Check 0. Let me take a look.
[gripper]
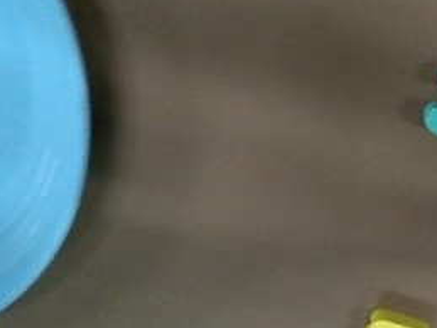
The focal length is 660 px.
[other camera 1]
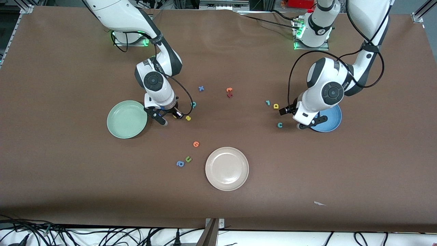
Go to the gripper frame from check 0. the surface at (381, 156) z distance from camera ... 8.7 inches
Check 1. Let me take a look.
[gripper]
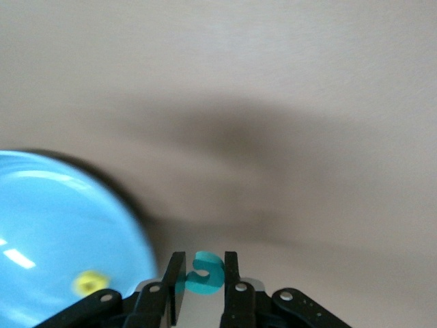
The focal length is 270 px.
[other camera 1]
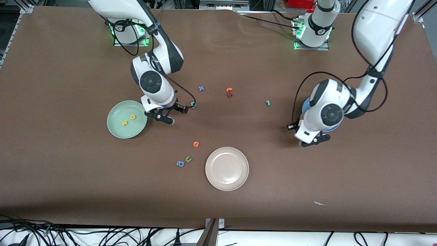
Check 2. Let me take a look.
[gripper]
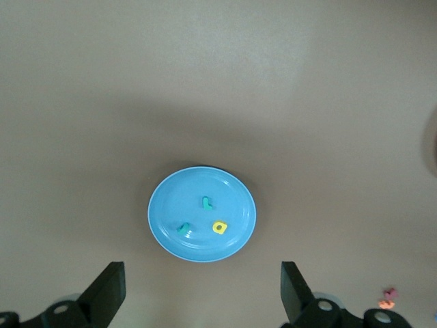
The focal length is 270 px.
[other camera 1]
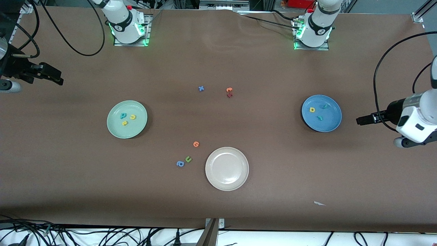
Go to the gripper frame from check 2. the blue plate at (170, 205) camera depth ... 19.6 inches
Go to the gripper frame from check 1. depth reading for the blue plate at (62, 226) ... 8.7 inches
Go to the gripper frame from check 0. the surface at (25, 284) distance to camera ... 9.3 inches
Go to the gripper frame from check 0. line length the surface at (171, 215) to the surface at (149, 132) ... 1.3 inches
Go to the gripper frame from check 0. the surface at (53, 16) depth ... 7.7 inches
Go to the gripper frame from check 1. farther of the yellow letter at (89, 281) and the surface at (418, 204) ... The yellow letter at (89, 281)
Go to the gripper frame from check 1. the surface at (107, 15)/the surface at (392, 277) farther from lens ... The surface at (392, 277)
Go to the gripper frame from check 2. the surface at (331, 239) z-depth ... 21.1 inches
